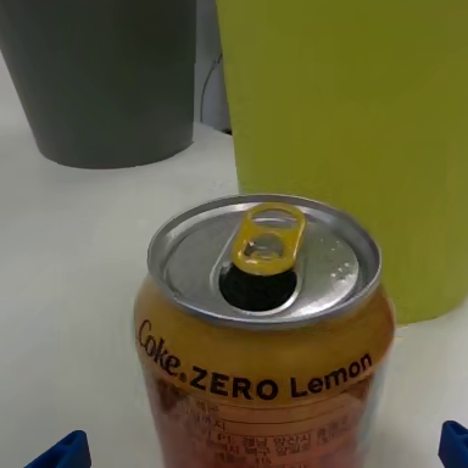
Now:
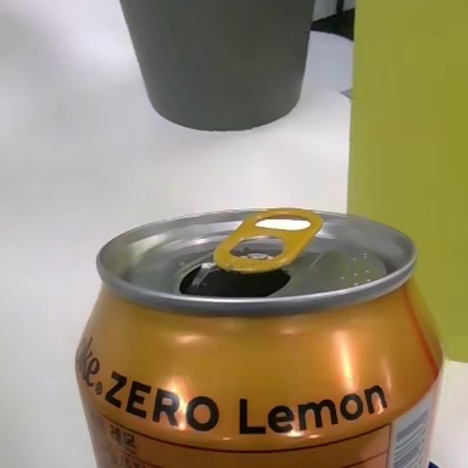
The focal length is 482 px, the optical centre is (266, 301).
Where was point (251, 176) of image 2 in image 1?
[148, 198]
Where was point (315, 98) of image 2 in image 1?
[209, 139]
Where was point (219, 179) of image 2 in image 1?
[115, 203]
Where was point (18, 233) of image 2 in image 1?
out of view
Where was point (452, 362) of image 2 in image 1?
hidden
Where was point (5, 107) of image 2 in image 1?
out of view
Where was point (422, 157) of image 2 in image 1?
[296, 73]
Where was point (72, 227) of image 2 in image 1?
out of view
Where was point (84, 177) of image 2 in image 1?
out of view
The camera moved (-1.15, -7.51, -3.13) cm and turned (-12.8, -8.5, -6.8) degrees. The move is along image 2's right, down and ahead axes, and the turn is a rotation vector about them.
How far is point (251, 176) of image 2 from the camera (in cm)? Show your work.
Same point in image 1: (148, 198)
Lens distortion: small
Without the rotation = (148, 198) rotated by (12.8, 8.5, 6.8) degrees = (236, 72)
Shift in y = 72 - 176 = -104 px
Pixels from centre = 72 - 301 = -229 px
Depth = (focal length * move down - pixels from centre * move ahead) / shift = (482 * (-7.51) - (-229) * (-3.13)) / (-104) = (-3619.82 - 716.77) / (-104) = -4336.59 / (-104) = 41.7 cm
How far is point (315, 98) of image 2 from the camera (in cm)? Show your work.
Same point in image 1: (209, 139)
Lens distortion: small
Without the rotation = (209, 139) rotated by (12.8, 8.5, 6.8) degrees = (307, 6)
Shift in y = 6 - 98 = -92 px
Pixels from centre = 6 - 301 = -295 px
Depth = (focal length * move down - pixels from centre * move ahead) / shift = (482 * (-7.51) - (-295) * (-3.13)) / (-92) = (-3619.82 - 923.35) / (-92) = -4543.17 / (-92) = 49.4 cm
